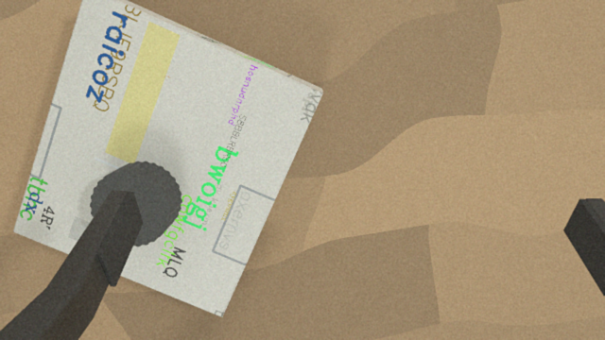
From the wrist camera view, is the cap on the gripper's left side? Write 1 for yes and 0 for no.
1
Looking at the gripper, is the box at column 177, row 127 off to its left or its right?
Left.
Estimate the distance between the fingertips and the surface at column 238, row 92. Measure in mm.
90 mm.
